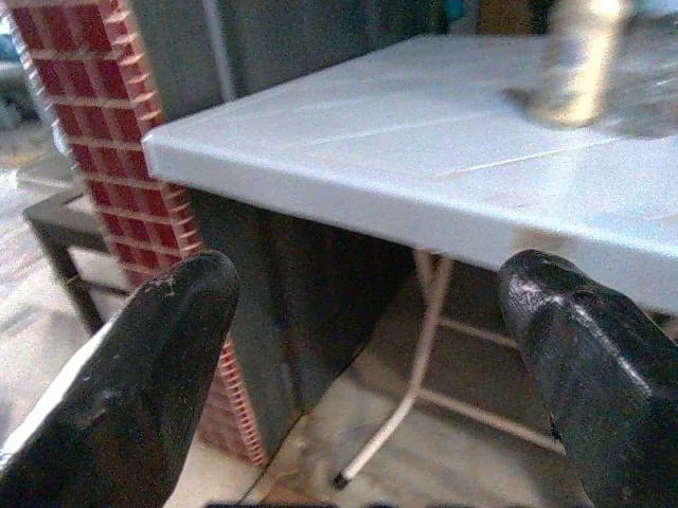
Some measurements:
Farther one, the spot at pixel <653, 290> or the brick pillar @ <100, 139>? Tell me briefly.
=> It's the brick pillar @ <100, 139>.
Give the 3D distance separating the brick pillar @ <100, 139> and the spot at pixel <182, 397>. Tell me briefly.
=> Around 19.8 in, point to point.
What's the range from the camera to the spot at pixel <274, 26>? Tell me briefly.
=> The camera is 20.9 in from the spot at pixel <274, 26>.
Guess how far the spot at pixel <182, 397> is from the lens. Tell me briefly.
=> It's about 2.8 in away.
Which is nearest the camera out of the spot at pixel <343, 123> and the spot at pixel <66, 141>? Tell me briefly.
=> Should be the spot at pixel <343, 123>.
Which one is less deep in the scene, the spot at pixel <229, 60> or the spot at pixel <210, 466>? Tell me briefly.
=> The nearer one is the spot at pixel <229, 60>.
